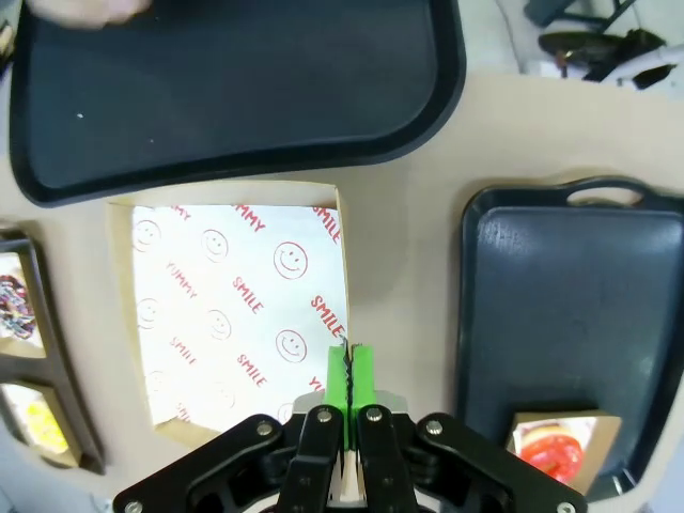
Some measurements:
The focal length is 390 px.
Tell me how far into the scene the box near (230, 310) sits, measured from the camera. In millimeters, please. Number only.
245

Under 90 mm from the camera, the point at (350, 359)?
No.

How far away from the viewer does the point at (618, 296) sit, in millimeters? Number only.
321

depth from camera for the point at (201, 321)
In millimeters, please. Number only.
253

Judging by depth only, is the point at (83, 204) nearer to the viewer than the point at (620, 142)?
No.

